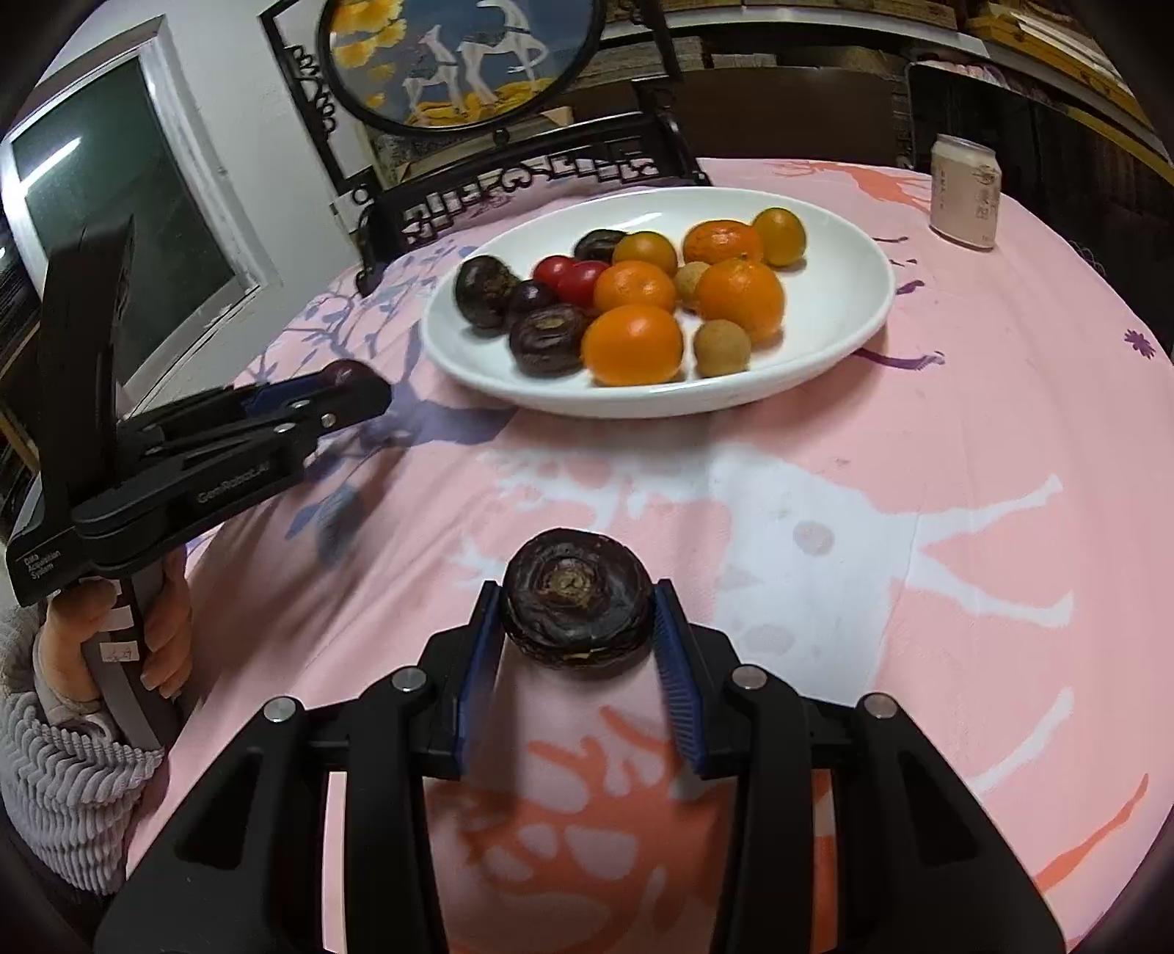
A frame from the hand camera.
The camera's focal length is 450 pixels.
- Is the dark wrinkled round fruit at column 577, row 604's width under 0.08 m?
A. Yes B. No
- A.
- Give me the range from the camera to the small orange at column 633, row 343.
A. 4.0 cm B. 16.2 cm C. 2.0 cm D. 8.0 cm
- B.
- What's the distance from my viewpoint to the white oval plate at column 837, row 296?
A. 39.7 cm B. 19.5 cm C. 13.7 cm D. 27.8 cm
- B.
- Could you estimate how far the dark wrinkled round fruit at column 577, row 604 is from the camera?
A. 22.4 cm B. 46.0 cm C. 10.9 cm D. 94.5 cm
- C.
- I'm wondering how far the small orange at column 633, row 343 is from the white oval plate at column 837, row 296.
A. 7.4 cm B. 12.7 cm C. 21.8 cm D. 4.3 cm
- B.
